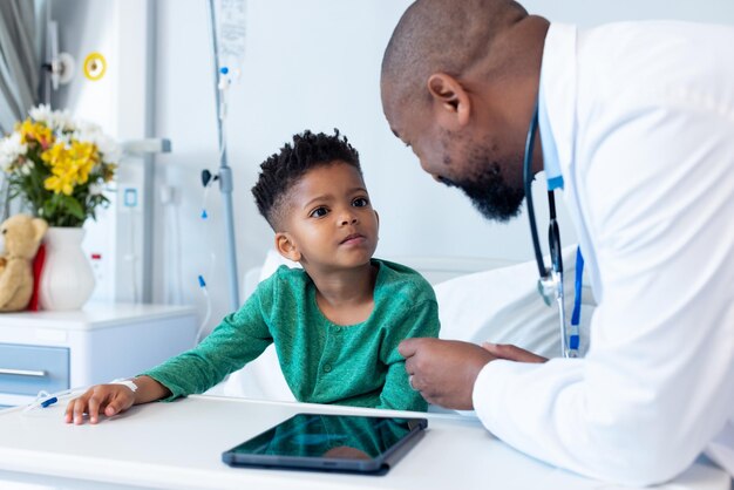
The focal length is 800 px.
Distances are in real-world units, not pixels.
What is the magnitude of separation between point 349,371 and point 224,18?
1.57 metres

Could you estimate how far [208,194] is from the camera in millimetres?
2648

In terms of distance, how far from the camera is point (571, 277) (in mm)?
1738

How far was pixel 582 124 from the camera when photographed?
2.71ft

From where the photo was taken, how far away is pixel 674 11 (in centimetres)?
207

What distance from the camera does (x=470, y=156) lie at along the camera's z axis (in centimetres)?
102

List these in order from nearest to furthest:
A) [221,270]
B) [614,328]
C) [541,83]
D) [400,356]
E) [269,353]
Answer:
[614,328]
[541,83]
[400,356]
[269,353]
[221,270]

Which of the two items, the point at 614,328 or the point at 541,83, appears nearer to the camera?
the point at 614,328

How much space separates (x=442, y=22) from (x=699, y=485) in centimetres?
60

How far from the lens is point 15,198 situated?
110 inches

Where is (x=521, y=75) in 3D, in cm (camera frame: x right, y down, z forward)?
(19, -20, 96)

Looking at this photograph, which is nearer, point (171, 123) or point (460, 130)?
point (460, 130)

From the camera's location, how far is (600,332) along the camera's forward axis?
774 mm

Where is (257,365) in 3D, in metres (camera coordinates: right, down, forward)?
(-0.26, 0.28, 1.88)

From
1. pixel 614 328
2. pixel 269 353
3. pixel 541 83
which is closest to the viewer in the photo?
pixel 614 328

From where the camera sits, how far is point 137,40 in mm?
2668

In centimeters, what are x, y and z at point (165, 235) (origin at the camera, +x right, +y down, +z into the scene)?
(-69, -3, 274)

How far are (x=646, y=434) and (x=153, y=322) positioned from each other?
1909 millimetres

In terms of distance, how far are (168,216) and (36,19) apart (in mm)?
871

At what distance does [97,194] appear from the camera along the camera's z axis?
247cm

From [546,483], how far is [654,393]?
0.13 meters

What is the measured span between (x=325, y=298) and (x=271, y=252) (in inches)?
26.8
